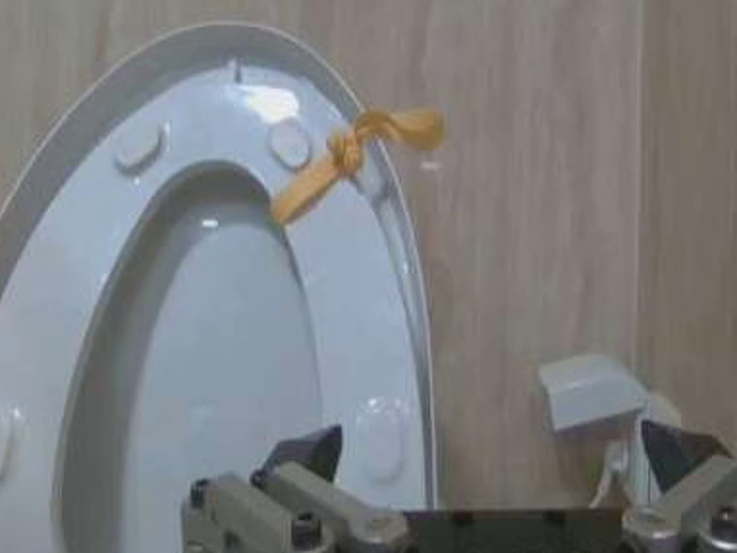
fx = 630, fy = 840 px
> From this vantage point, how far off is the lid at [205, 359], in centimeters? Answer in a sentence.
In this image, the depth of the lid at [205, 359] is roughly 57.5 cm.
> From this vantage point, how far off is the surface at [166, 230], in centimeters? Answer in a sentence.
In this image, the depth of the surface at [166, 230] is roughly 57.7 cm.
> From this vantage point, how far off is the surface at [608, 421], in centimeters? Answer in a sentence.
In this image, the depth of the surface at [608, 421] is roughly 75.4 cm.
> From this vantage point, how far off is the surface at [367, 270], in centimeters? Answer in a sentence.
In this image, the depth of the surface at [367, 270] is roughly 51.4 cm.
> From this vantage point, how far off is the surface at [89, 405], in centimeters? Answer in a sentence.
In this image, the depth of the surface at [89, 405] is roughly 54.9 cm.
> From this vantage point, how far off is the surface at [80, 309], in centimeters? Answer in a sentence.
In this image, the depth of the surface at [80, 309] is roughly 54.4 cm.
